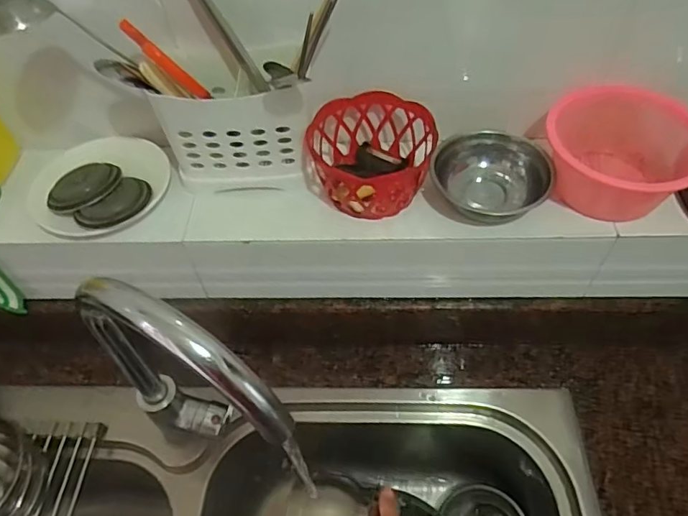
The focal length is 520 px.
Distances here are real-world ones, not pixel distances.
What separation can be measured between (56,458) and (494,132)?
0.61m

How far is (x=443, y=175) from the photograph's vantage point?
1.863 ft

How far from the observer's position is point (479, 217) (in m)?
0.54

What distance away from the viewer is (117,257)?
0.60 meters

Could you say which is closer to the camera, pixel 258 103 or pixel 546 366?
pixel 258 103

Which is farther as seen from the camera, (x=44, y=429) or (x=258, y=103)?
(x=44, y=429)

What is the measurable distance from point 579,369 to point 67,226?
0.62m

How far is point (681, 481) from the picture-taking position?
1.849ft

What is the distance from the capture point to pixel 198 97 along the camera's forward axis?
485mm

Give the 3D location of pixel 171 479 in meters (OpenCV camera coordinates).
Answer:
(-0.204, 0.262, 0.610)

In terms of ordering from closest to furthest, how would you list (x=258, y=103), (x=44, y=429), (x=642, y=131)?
(x=258, y=103) → (x=642, y=131) → (x=44, y=429)

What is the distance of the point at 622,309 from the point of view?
61.0 centimetres

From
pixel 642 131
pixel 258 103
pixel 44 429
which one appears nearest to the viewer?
pixel 258 103

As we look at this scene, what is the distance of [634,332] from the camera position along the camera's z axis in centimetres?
64.3

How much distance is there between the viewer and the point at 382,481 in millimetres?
769

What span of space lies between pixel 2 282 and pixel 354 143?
434 millimetres

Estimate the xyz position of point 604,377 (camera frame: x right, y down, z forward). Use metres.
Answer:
(0.319, 0.147, 0.638)

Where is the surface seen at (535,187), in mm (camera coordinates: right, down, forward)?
(201, -73, 544)

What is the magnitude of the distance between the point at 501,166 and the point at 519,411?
295 millimetres

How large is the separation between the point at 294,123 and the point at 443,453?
52.0 centimetres

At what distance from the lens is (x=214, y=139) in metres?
0.53

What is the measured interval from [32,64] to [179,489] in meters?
0.50

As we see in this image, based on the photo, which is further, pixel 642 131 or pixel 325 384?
pixel 325 384
